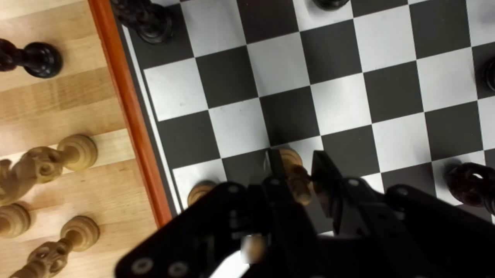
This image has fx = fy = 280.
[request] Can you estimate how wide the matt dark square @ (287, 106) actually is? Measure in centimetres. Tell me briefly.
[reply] 3.9 cm or so.
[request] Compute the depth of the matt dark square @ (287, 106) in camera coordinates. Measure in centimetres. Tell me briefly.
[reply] Roughly 21.8 cm.
